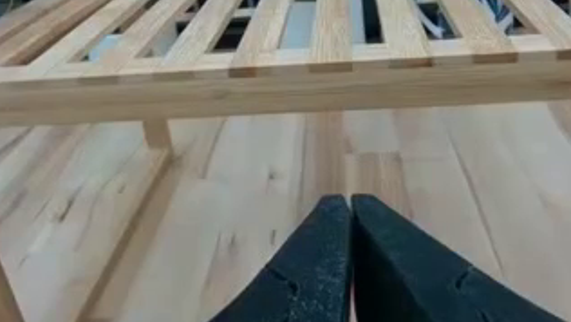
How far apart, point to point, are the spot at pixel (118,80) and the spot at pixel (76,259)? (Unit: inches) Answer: 9.8 in
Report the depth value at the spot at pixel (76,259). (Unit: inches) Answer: 16.4 in
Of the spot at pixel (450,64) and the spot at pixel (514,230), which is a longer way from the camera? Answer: The spot at pixel (514,230)
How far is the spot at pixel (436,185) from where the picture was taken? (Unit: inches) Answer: 18.0 in
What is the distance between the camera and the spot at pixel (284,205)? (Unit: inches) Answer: 17.8 in
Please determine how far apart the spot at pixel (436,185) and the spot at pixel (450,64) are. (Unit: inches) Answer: 10.9 in
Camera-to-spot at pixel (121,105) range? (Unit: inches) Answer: 8.2 in
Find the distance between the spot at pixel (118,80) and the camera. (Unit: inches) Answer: 8.1 in
